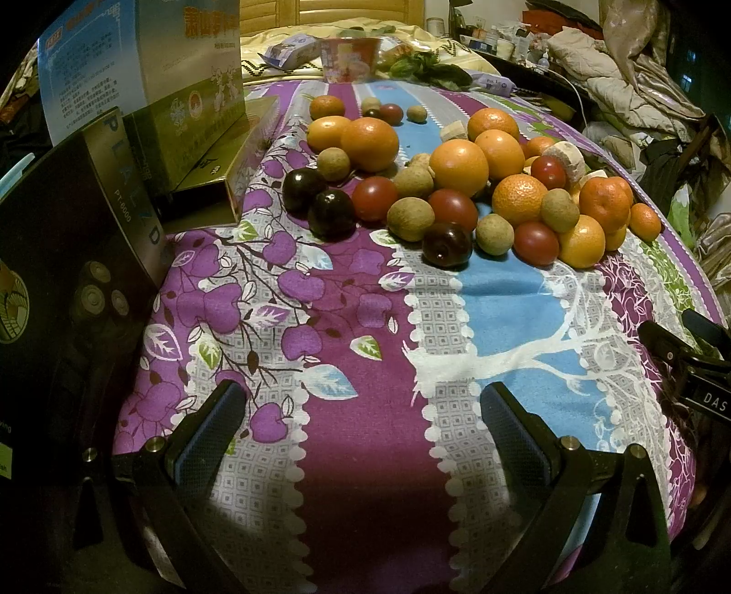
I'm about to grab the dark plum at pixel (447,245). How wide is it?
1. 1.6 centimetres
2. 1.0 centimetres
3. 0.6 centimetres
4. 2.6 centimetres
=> 4.
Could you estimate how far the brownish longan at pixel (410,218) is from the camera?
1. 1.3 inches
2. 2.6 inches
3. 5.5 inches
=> 3.
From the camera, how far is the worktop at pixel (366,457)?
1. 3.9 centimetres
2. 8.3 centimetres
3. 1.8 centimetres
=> 2.
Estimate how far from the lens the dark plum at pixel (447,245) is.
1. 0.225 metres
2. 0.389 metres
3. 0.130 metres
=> 3.
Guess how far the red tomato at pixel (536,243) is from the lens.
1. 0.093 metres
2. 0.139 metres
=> 2.
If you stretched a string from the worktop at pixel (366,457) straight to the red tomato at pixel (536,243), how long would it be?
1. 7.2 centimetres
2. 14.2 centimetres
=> 2.
